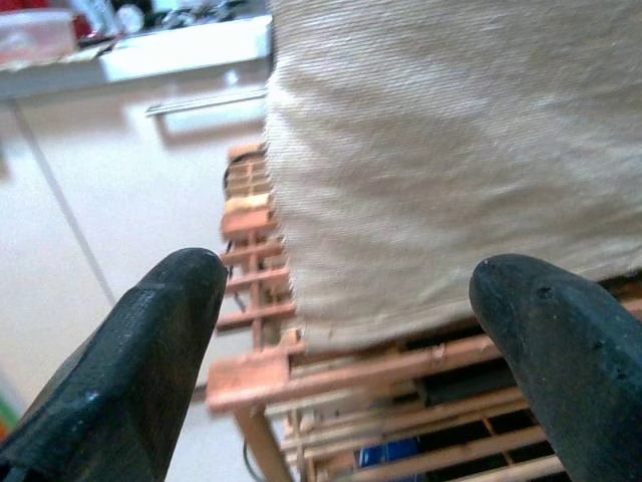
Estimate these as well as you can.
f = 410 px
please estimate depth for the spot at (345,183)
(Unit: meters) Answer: 0.222 m.
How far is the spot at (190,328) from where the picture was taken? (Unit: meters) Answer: 0.080 m.
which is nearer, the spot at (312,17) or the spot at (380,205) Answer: The spot at (312,17).
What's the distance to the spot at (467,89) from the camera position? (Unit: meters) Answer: 0.204 m.
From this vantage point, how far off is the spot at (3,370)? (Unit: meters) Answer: 0.838 m.
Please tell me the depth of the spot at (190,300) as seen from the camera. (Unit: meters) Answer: 0.081 m.
